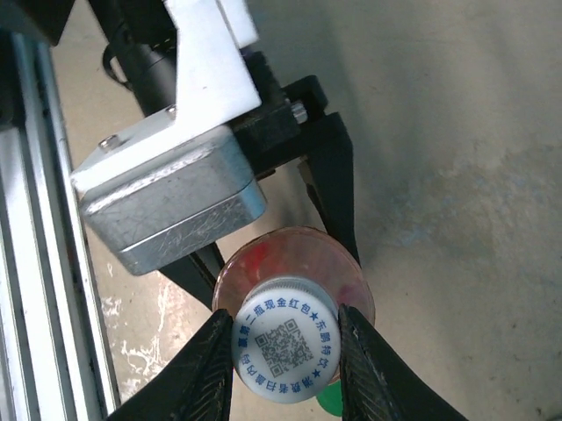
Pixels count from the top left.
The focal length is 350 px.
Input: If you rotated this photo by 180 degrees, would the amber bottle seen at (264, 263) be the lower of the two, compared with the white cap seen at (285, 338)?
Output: Yes
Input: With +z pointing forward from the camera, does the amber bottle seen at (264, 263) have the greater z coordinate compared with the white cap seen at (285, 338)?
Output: Yes
